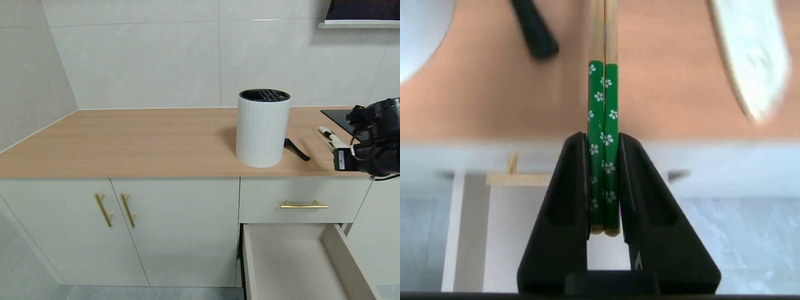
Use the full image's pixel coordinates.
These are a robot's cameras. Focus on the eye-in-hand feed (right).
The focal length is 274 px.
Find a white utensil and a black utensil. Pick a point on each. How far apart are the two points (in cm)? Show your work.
White utensil: at (749, 58), depth ≈ 19.8 cm
Black utensil: at (532, 30), depth ≈ 19.6 cm
Gap in the image plane ≈ 16.0 cm
Depth gap = 19.8 − 19.6 = 0.2 cm
Straight-line distance = √(gap in the image plane² + depth gap²) = √(16.0² + 0.2²) = 16.0 cm
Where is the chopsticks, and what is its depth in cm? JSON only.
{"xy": [604, 99], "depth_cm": 15.0}
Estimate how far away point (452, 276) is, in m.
0.40
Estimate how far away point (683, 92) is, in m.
0.20
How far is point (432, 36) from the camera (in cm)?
19.6
